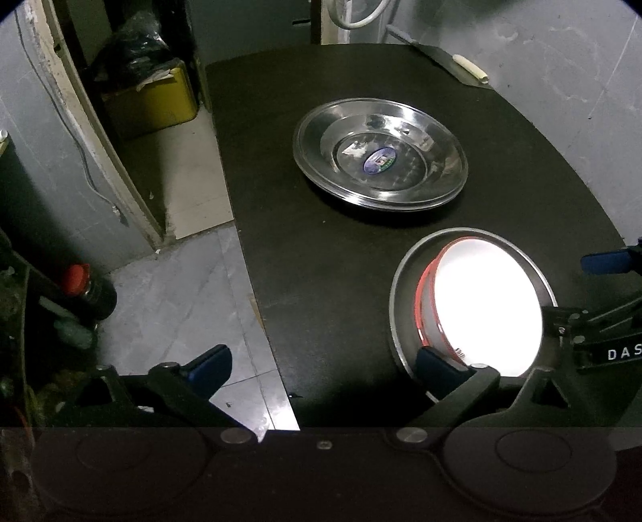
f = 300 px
Q: So how far away from us is the steel bowl at (405, 289) in this picture (inches)? No need to be exact. Number only.
A: 7
Q: Distance of the dark desk at (329, 305) from camera < 4 in? Answer yes or no.
A: no
Q: Distance of the spot at pixel (334, 270) from camera < 6 in? Answer yes or no.
A: no
Q: Which one is closer to the lens, the spot at pixel (173, 108) or the spot at pixel (529, 200), in this image?
A: spot at pixel (529, 200)
Q: what is the distance from camera to the spot at pixel (189, 66) minus the distance to the spot at pixel (305, 389)
Measure in inches. No need to be exact. Number only.
A: 40
